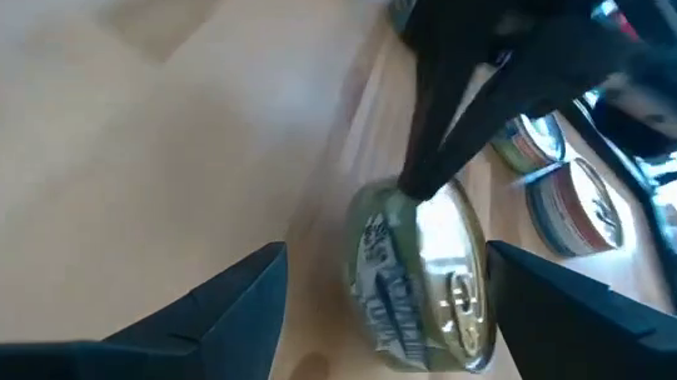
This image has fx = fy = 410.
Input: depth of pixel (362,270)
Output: 5.7 inches
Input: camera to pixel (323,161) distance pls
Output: 8.4 inches
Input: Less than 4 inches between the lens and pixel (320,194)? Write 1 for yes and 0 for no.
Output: 0
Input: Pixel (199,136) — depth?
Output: 6.8 inches
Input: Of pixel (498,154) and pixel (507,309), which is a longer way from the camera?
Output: Pixel (498,154)
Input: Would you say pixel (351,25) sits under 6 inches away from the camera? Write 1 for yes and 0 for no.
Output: 0
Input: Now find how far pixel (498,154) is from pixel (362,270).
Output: 10.0 inches
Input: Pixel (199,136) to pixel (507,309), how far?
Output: 5.4 inches
